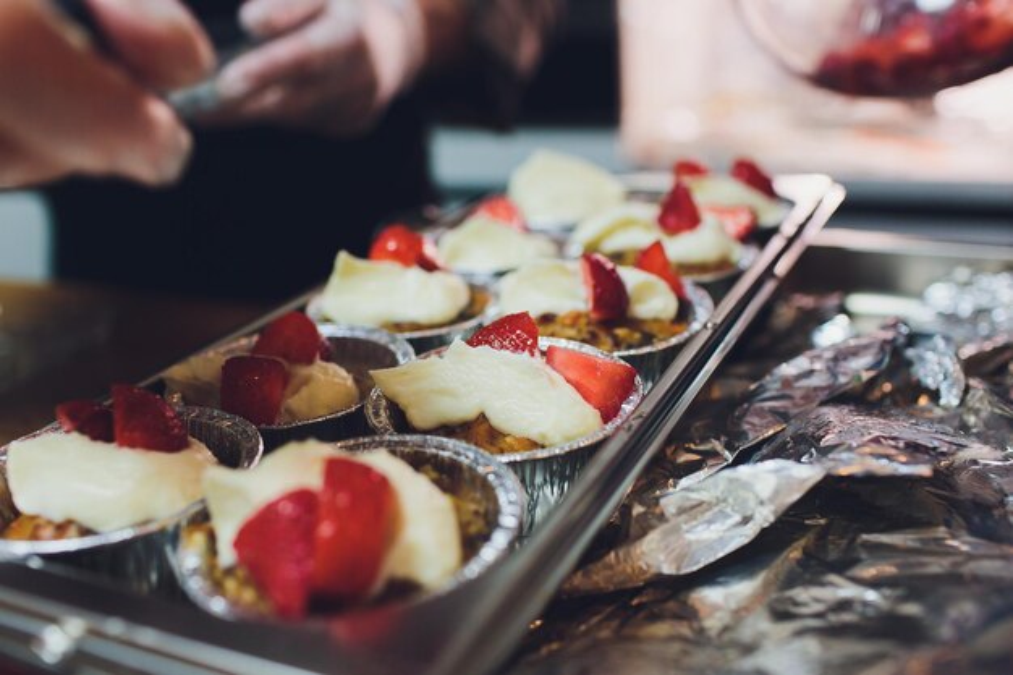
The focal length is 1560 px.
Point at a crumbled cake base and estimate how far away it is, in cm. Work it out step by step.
Location: (258, 602)
Edges: (209, 577), (484, 534)
Size in the image = √((484 − 209)² + (577 − 534)²) = 278 px
True size ≈ 6.3 cm
Depth = focal length × true size / size in the image = 1560 × 6.3 / 278 = 35.4 cm
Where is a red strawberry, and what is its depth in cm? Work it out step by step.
Location: (351, 530)
Edges: (342, 599), (361, 463)
Size in the image = √((361 − 342)² + (599 − 463)²) = 137 px
True size ≈ 3.0 cm
Depth = focal length × true size / size in the image = 1560 × 3.0 / 137 = 34.2 cm
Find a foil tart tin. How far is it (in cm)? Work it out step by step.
Location: (447, 475)
Edges: (178, 578), (518, 484)
Size in the image = √((518 − 178)² + (578 − 484)²) = 353 px
True size ≈ 8.6 cm
Depth = focal length × true size / size in the image = 1560 × 8.6 / 353 = 38.0 cm
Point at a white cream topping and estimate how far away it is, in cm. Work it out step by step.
Location: (305, 470)
Edges: (204, 476), (460, 538)
Size in the image = √((460 − 204)² + (538 − 476)²) = 263 px
True size ≈ 6.0 cm
Depth = focal length × true size / size in the image = 1560 × 6.0 / 263 = 35.6 cm
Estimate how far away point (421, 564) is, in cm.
34.6
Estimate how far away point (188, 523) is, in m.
0.367
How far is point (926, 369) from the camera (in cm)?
49.2
